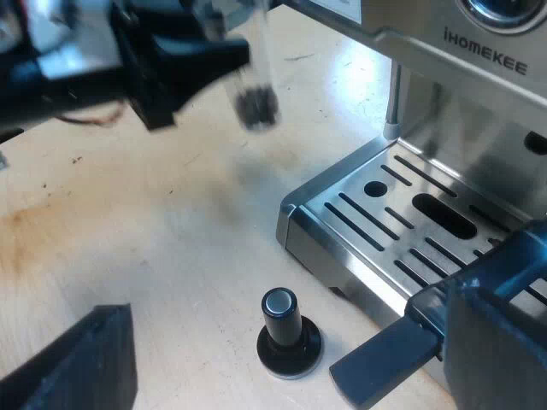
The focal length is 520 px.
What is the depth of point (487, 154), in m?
0.388
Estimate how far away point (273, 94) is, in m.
0.452
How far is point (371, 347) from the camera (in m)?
0.231
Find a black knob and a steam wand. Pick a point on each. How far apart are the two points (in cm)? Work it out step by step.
Black knob: pixel (288, 333), depth: about 37.0 cm
Steam wand: pixel (393, 94), depth: about 40.6 cm
Difference across the image: about 19.6 cm
Depth difference = 40.6 - 37.0 = 3.6 cm
Straight-line distance = sqrt(difference across the image^2 + depth difference^2) = sqrt(19.6^2 + 3.6^2) = 19.9 cm
